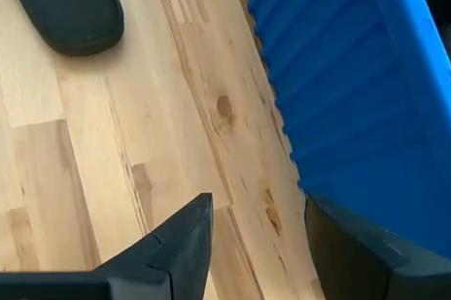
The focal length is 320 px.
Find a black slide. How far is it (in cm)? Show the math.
Position in the image: (72, 11)
Opposite edges: (28, 16), (123, 16)
Size in pixels = 123 - 28 = 95 px
Physical size ≈ 8.4 cm
Distance from the camera = focal length × physical size / size in pixels = 320 × 8.4 / 95 = 28.3 cm
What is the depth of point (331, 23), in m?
0.254
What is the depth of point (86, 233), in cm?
26.9
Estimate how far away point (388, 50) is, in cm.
20.7
